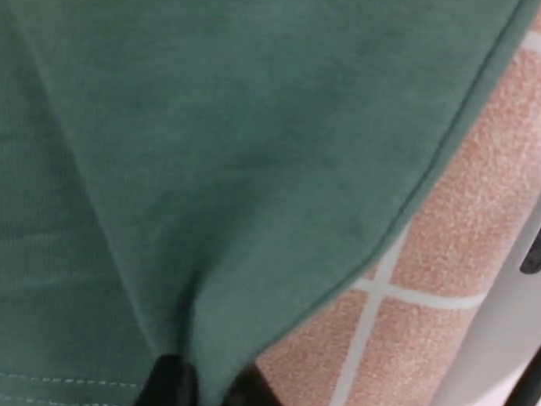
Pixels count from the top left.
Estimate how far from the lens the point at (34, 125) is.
12 cm

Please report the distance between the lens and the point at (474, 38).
11 cm

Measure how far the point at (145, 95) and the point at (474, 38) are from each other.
5 cm

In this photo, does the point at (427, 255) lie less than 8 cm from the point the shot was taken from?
no

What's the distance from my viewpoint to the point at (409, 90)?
12 cm

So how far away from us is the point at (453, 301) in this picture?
14 cm

